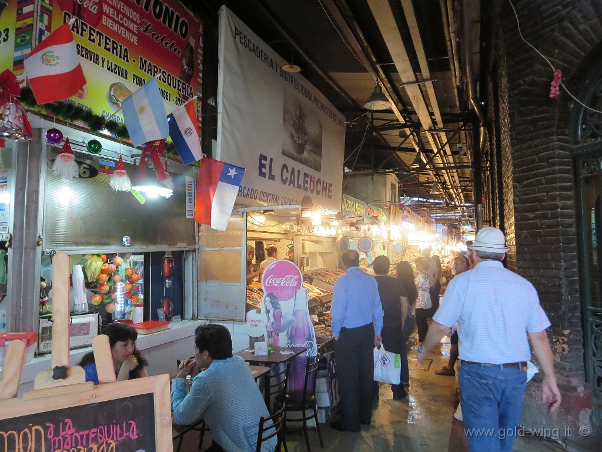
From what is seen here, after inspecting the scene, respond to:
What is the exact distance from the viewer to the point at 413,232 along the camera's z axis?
2270cm

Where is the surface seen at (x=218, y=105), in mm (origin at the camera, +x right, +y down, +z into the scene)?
(-1153, -1687, 5781)

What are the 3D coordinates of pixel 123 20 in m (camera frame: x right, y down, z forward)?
(-2.29, -2.65, 5.34)

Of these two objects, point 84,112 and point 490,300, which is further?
point 84,112

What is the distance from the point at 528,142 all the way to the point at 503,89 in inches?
47.5

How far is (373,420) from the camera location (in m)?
5.37

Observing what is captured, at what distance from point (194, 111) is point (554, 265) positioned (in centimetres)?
456

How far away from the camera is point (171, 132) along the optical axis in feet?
16.5

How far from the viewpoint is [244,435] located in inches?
117

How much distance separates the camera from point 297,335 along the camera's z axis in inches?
207

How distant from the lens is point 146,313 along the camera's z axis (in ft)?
21.0

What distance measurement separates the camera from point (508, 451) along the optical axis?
3217mm

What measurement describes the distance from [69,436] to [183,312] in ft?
16.8

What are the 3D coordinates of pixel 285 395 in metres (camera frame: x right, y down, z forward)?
(-0.14, 1.54, 3.75)

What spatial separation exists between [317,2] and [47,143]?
13.3 feet

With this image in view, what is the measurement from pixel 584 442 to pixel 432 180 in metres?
16.4

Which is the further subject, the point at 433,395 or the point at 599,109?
the point at 433,395

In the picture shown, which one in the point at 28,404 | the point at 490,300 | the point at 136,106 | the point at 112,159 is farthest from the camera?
the point at 112,159

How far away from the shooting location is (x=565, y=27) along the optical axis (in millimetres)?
4648

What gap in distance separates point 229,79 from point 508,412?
17.1 ft

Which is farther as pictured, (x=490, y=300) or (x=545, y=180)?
(x=545, y=180)

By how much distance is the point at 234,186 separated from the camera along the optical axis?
5.71 m

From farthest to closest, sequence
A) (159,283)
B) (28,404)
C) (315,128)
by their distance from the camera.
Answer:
(315,128)
(159,283)
(28,404)
